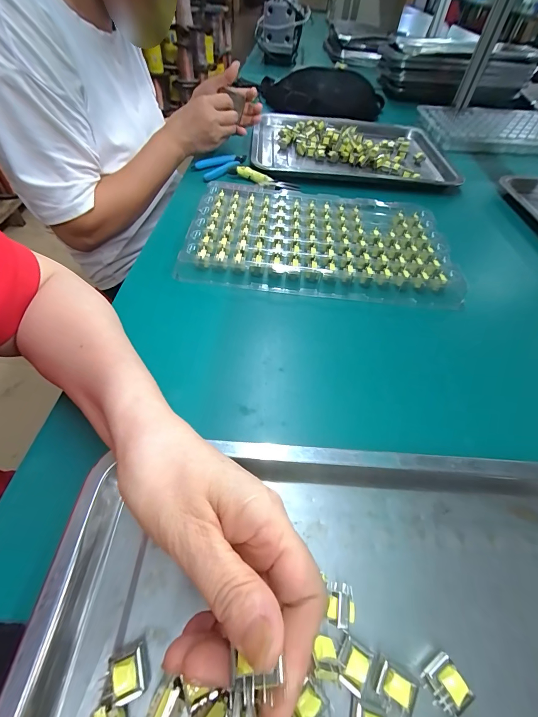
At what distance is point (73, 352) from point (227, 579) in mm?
176

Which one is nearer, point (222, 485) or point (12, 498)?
point (222, 485)

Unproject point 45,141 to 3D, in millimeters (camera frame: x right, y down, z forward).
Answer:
(-292, -284, 402)

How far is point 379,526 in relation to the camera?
21.8 cm

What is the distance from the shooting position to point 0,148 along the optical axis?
0.403 meters

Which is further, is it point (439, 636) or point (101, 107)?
point (101, 107)

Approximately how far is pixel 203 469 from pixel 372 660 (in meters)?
0.149

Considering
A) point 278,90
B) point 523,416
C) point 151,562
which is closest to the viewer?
point 151,562

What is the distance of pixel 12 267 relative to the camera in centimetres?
23.8

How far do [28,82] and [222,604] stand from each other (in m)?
0.564

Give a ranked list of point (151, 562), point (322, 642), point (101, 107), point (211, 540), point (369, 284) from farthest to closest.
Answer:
point (101, 107) → point (369, 284) → point (151, 562) → point (322, 642) → point (211, 540)

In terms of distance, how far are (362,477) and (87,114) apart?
574 mm

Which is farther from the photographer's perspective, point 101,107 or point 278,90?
point 278,90

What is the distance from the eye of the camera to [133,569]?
0.633 ft

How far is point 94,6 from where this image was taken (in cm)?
42.9

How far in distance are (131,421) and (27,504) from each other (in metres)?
0.145

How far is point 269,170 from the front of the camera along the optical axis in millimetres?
500

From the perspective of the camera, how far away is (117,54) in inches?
19.23

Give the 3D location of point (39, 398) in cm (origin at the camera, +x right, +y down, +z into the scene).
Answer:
(-81.0, 14.1, 108.7)

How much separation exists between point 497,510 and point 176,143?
2.055 feet

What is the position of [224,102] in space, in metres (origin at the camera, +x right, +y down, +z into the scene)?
(-0.073, -0.417, 0.502)

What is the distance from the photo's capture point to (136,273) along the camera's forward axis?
653 millimetres

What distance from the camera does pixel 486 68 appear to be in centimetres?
71.3
